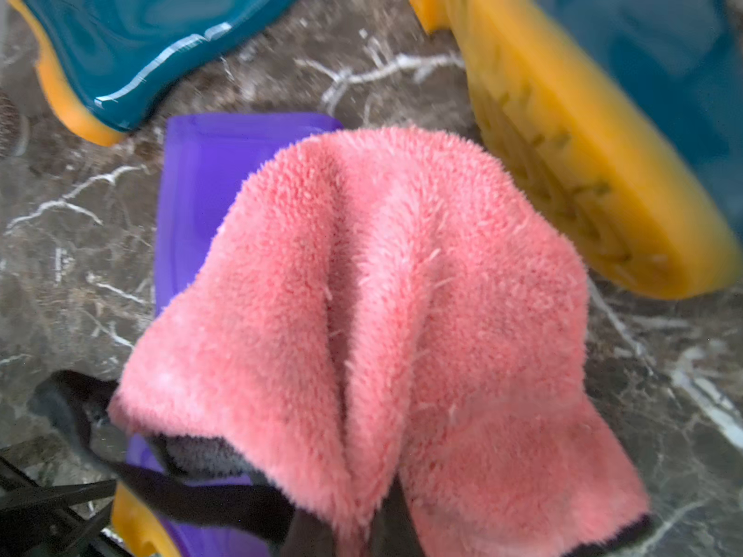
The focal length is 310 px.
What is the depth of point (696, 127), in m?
0.080
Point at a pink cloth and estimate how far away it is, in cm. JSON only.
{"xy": [424, 255], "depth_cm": 8.2}
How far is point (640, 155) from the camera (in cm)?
8.1
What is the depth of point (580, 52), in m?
0.088
